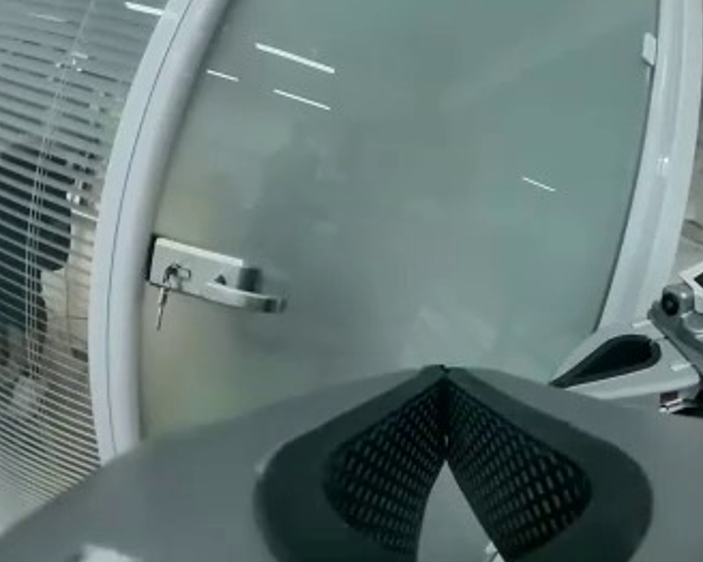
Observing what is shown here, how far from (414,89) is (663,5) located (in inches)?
29.91

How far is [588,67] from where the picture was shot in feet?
1.419

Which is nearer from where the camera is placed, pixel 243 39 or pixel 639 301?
pixel 243 39

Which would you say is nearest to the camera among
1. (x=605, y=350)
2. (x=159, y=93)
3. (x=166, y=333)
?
(x=605, y=350)

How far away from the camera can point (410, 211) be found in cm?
49.6

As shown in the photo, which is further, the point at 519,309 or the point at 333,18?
the point at 519,309

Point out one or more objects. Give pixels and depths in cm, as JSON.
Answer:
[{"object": "handle", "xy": [215, 288], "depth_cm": 45.3}]

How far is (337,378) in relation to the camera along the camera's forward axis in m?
0.568

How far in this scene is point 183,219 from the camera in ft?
1.572

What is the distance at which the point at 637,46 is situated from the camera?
0.414 m

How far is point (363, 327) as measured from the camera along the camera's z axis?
54.5cm

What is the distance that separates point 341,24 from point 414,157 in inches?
9.39

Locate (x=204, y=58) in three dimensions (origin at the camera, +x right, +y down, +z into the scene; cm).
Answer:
(-23.3, -30.3, 40.7)

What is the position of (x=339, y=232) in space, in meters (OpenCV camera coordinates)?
(-0.019, -0.072, 0.499)

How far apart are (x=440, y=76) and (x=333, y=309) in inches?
16.29

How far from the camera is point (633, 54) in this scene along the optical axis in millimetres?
422

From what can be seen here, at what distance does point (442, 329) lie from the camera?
559 millimetres

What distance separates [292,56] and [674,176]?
32.27 inches
